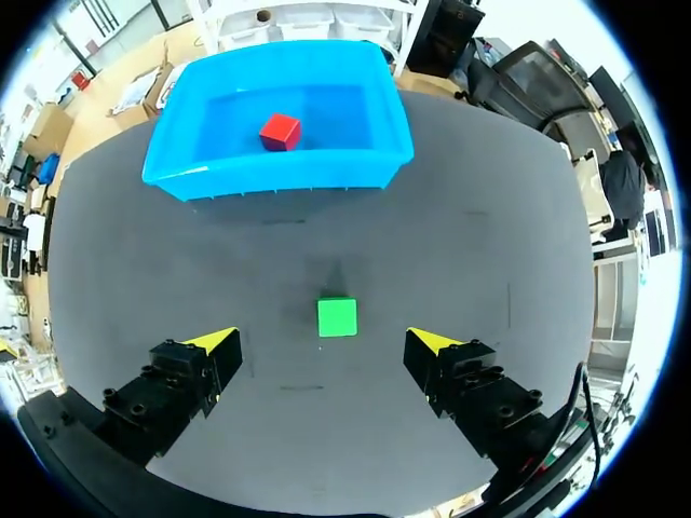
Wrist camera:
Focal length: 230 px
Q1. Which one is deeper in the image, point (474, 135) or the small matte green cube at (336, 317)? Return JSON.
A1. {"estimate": "point (474, 135)"}

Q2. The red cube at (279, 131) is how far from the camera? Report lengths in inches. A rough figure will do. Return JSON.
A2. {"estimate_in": 7}

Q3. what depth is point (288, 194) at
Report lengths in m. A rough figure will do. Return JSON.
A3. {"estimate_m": 0.21}

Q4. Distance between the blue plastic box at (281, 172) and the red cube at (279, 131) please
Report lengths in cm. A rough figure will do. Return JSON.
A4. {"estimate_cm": 5}

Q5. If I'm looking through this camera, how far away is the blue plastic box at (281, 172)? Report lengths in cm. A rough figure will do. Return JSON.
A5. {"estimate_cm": 17}

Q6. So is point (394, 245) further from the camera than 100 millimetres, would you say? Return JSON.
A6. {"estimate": true}

